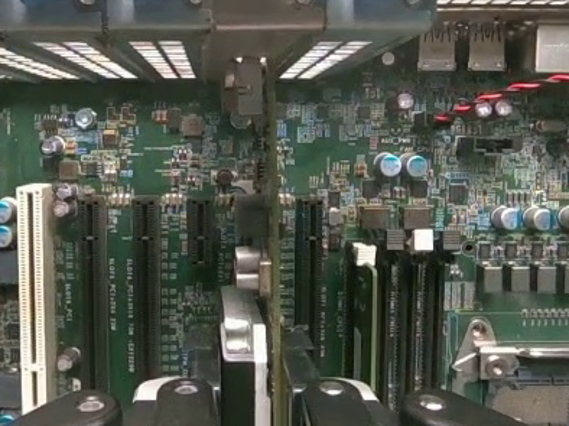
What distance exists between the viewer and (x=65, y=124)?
20.5 cm

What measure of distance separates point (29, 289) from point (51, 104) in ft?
0.225

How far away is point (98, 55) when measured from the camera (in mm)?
135

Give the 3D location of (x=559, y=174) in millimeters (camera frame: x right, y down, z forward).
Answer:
(105, -15, 229)

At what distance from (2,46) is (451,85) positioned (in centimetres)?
16.1

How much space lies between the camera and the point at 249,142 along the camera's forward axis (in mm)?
214

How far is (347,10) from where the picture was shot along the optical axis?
0.345 feet

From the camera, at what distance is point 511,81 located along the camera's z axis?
215mm

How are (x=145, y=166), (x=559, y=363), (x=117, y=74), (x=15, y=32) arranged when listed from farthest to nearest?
(x=559, y=363) → (x=145, y=166) → (x=117, y=74) → (x=15, y=32)

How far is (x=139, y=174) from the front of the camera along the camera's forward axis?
0.211m

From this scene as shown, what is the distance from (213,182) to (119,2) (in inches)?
4.68

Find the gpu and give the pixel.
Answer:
[246,312]

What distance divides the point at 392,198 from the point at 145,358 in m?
0.113

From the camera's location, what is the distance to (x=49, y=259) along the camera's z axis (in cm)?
20.5

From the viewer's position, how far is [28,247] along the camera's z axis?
0.647ft

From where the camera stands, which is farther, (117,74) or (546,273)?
(546,273)

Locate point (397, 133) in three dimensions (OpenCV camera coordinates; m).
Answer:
(0.043, -0.030, 0.220)

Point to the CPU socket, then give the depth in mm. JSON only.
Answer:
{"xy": [543, 357], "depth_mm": 232}

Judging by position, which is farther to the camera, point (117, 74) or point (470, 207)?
point (470, 207)
